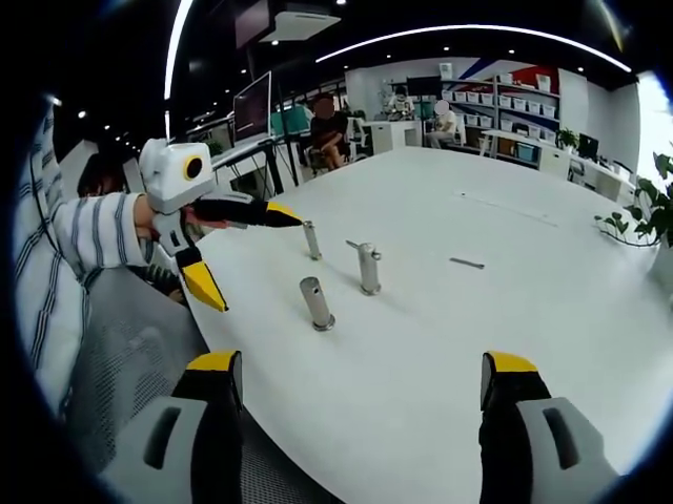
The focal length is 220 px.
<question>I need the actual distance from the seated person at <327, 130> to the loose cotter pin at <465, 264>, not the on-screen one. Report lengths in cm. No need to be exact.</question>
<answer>230 centimetres</answer>
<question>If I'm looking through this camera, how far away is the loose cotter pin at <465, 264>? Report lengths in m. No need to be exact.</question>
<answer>0.29 metres</answer>
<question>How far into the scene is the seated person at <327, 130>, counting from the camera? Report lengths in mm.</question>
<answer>2102 millimetres</answer>
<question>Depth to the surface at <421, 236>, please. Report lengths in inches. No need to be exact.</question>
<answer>14 inches</answer>
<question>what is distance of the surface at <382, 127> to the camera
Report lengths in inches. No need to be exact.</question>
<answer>122 inches</answer>
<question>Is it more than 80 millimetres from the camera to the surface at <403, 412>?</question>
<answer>Yes</answer>
